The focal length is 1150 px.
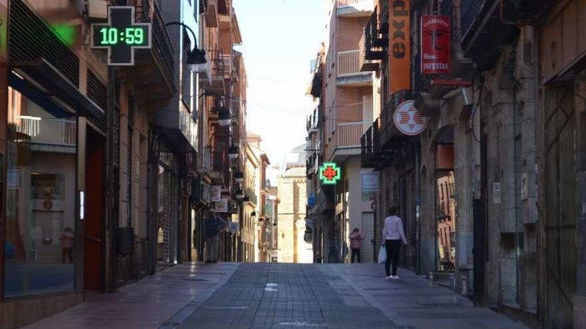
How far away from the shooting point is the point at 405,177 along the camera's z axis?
33.8 metres

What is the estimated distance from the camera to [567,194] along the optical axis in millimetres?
13312

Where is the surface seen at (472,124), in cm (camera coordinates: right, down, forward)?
(319, -71, 2045)

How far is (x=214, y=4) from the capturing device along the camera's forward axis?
1775 inches

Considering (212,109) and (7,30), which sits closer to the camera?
(7,30)

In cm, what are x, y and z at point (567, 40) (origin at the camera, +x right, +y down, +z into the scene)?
(303, -138, 1270)

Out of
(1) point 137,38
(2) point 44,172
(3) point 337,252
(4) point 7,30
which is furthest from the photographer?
(3) point 337,252

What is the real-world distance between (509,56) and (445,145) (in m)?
10.3

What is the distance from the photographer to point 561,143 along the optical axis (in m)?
13.5

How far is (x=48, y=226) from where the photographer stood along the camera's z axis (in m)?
15.5

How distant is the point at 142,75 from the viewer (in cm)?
2339

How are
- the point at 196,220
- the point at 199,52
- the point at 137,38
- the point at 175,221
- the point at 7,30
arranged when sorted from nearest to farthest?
the point at 7,30 → the point at 137,38 → the point at 199,52 → the point at 175,221 → the point at 196,220

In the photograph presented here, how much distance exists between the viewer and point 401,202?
114ft

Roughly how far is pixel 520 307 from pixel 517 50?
3487 mm

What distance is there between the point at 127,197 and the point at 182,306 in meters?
7.47

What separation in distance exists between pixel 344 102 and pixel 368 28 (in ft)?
42.0

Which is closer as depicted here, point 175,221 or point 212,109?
point 175,221

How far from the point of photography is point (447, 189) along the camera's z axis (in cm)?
2623

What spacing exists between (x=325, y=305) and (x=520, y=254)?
10.5ft

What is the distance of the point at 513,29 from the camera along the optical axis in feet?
51.6

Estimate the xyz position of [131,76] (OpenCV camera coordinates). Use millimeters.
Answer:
(-3257, -1786, 23188)

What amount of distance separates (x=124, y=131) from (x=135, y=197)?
9.31 ft

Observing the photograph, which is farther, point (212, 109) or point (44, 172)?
point (212, 109)
